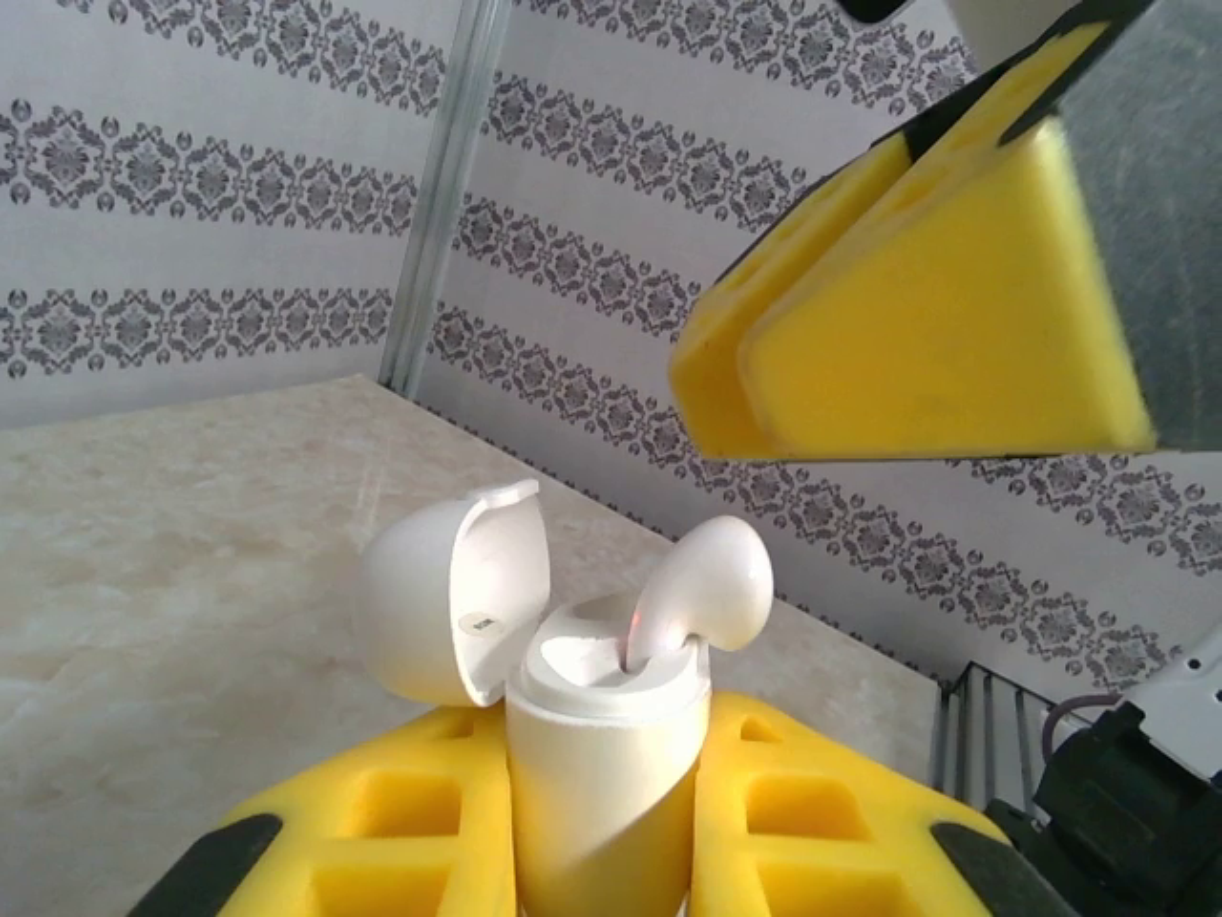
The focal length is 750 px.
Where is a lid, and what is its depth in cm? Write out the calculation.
Location: (455, 581)
Endpoints: (452, 501), (452, 703)
Apparent size = 703 - 501 = 202 px
True size ≈ 2.2 cm
Depth = focal length · true size / apparent size = 750 · 2.2 / 202 = 8.2 cm
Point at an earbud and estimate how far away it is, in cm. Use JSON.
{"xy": [711, 587], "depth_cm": 8.1}
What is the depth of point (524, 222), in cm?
84.9
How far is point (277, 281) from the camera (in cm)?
75.1
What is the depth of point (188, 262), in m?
0.659
